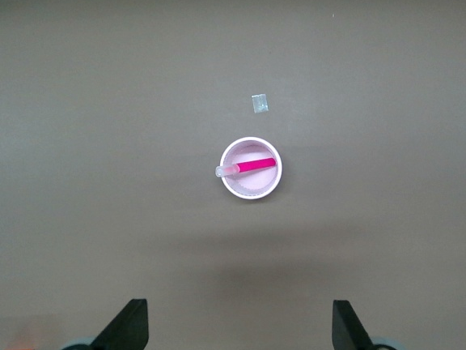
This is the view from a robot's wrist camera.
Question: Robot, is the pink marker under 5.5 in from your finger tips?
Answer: no

